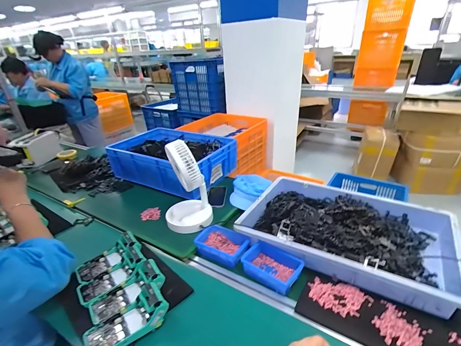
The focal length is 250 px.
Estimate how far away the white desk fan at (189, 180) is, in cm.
84.5
